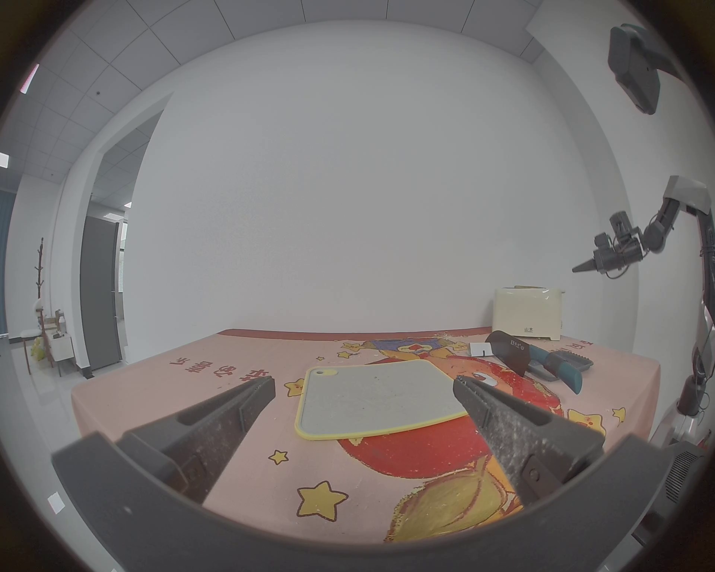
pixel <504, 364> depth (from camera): 34 centimeters
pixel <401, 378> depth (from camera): 32 centimeters
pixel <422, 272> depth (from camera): 67 centimeters
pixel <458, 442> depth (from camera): 16 centimeters
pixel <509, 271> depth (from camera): 67 centimeters
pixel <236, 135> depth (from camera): 65 centimeters
